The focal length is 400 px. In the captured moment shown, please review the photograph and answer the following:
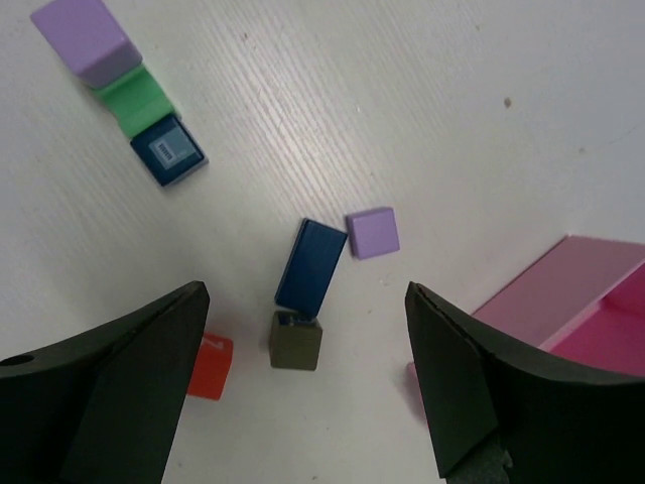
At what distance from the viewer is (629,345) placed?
27.7 centimetres

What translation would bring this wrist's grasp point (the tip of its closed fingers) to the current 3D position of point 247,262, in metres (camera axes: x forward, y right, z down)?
(0.114, -0.044, -0.007)

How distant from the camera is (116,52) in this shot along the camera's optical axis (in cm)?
18.1

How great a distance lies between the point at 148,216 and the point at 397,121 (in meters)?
0.175

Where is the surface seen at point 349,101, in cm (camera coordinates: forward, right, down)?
(26.1, 1.7, -9.7)

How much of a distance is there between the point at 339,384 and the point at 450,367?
20.5 cm

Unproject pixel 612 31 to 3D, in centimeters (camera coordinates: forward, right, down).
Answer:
(28.9, 21.4, -16.0)

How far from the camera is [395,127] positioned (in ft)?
0.883

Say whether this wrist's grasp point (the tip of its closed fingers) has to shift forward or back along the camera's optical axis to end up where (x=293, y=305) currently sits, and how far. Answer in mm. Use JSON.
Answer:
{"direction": "forward", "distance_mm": 110}

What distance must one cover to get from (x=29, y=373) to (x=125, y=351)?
0.024m

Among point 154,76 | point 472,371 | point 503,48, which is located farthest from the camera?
point 503,48

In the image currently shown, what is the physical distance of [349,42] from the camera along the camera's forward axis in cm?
25.5

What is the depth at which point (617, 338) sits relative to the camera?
0.288m

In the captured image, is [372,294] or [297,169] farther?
[372,294]

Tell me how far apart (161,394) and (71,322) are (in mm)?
182

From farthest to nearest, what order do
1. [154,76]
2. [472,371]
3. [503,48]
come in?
1. [503,48]
2. [154,76]
3. [472,371]

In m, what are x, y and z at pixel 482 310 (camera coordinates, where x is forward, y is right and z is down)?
(0.298, 0.121, 0.047)

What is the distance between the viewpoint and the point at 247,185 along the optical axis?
10.08 inches

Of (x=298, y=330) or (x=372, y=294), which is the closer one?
(x=298, y=330)

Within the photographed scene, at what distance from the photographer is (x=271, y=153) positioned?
25.6 centimetres

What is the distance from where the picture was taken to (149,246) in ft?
0.820

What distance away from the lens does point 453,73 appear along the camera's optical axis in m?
0.271

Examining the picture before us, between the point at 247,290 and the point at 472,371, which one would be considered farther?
the point at 247,290

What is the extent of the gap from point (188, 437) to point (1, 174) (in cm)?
20.4

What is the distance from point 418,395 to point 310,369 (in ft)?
0.337

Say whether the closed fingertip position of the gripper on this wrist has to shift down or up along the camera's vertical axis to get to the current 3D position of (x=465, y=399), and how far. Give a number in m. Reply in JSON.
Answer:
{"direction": "down", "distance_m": 0.018}

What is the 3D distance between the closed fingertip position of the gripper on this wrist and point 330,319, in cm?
13.5
